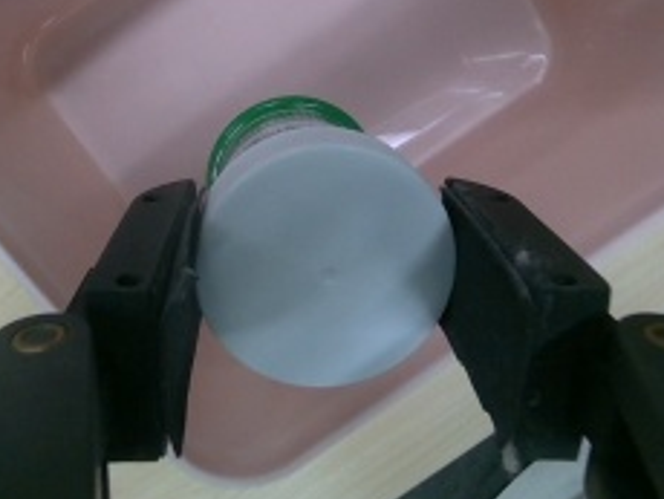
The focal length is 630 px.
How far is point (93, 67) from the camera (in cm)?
26.6
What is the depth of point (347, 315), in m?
0.097
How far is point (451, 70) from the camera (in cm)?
28.9
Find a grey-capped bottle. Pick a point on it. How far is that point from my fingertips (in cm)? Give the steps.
Where the fingertips would meet: pixel (313, 232), depth ≈ 11.4 cm
Grey-capped bottle: pixel (324, 272), depth ≈ 9.5 cm
Forward = object depth − fingertip depth = 9.5 − 11.4 = -1.9 cm
Right of the fingertips ≈ 0.0 cm
Down from the fingertips ≈ 0.5 cm
Straight-line distance = √(forward² + right² + down²) = √((-1.9)² + 0.0² + 0.5²) = 2.0 cm
